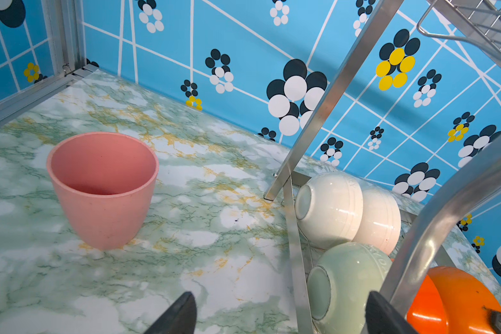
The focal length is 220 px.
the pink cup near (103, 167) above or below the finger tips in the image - Above
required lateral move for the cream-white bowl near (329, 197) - Right
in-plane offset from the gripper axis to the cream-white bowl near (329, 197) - Right by 2.9in, then down by 2.6in
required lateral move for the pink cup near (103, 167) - Left
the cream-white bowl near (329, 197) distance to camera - 11.8in
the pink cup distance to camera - 9.2in
